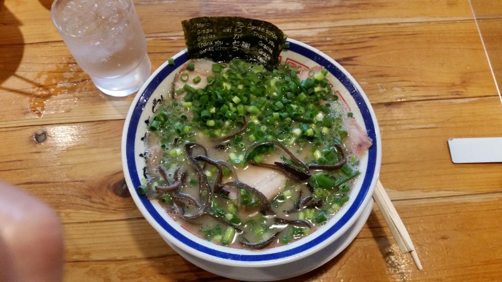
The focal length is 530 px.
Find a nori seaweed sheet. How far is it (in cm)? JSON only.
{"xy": [234, 39], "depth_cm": 48.2}
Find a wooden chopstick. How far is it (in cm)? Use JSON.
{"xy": [395, 223], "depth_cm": 43.3}
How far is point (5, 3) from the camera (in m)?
0.60
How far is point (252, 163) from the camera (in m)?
0.44
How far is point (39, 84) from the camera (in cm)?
54.6
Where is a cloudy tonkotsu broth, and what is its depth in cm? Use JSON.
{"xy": [253, 153], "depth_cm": 44.3}
